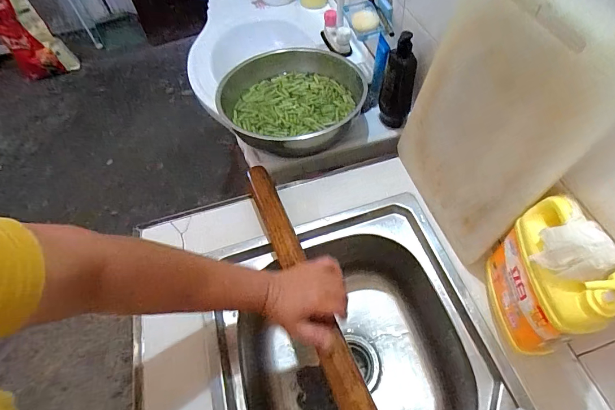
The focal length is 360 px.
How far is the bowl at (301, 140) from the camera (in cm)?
77.6
